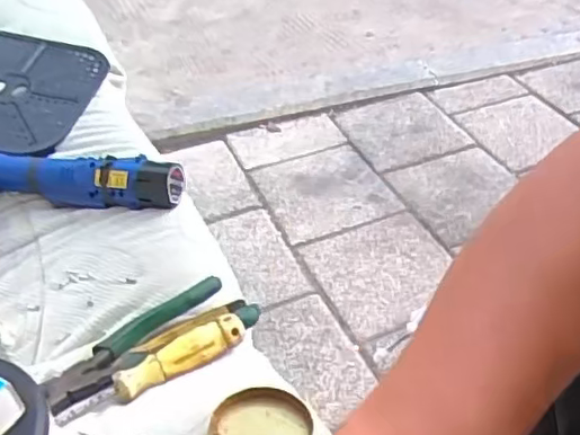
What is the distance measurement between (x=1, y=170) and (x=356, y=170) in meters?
0.776

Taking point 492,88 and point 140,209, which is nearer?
point 140,209

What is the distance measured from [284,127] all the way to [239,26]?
442 millimetres

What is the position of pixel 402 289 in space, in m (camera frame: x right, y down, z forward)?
(0.189, 0.120, 1.150)

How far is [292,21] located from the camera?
5.876ft

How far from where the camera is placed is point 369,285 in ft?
3.789

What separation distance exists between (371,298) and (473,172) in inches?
15.51

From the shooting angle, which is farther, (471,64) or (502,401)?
(471,64)

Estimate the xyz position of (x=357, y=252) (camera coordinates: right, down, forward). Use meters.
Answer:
(0.119, 0.062, 1.208)

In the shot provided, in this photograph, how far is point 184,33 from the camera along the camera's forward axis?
177.4 centimetres

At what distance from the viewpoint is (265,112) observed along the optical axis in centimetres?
147.9

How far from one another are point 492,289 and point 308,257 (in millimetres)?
893

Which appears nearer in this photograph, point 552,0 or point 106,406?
point 106,406

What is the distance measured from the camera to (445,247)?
1.223 metres

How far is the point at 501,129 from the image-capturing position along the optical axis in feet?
4.881

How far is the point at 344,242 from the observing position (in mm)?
1229

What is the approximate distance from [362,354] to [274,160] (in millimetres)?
503

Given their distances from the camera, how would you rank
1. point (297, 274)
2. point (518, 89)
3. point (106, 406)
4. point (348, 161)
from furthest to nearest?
point (518, 89), point (348, 161), point (297, 274), point (106, 406)

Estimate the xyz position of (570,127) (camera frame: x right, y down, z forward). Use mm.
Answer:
(627, -200, 1511)

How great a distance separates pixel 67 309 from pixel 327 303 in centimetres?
55.9

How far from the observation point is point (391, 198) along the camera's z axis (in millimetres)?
1314

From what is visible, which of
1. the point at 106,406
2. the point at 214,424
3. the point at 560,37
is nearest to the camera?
the point at 214,424

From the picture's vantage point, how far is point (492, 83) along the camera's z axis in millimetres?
1620
